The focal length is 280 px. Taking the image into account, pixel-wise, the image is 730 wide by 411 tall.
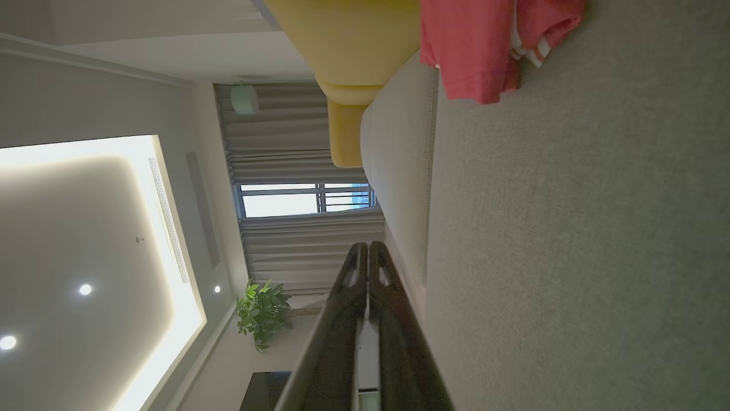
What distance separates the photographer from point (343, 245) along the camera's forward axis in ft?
13.35

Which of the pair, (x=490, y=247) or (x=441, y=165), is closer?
(x=490, y=247)

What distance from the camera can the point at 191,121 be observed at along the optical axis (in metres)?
3.27

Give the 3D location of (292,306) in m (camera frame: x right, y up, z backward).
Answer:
(-0.999, -1.070, -3.839)

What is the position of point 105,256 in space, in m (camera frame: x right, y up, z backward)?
(-2.138, -0.231, -2.240)

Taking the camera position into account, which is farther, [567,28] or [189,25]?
[189,25]

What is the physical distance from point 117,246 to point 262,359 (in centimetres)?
182.2

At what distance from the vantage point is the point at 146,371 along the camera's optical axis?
100.59 inches

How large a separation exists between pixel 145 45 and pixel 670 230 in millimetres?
2345

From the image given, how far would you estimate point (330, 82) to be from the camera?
1404 millimetres

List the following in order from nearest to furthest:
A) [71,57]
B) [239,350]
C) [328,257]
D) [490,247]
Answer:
[490,247] → [71,57] → [239,350] → [328,257]

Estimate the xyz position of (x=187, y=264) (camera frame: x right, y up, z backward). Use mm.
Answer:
(-1969, -406, -3090)

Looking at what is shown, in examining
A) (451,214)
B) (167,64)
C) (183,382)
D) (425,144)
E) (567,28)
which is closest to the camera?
(567,28)

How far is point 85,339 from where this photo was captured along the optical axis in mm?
2015

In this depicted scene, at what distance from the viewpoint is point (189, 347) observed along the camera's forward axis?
298.1 centimetres

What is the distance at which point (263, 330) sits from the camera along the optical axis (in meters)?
3.33

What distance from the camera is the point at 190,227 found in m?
3.21

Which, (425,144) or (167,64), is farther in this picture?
(167,64)

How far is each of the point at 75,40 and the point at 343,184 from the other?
273.3 centimetres

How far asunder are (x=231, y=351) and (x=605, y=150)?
152.07 inches

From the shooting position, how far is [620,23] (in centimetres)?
11.0

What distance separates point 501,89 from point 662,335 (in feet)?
0.46

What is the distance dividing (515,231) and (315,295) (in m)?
4.35
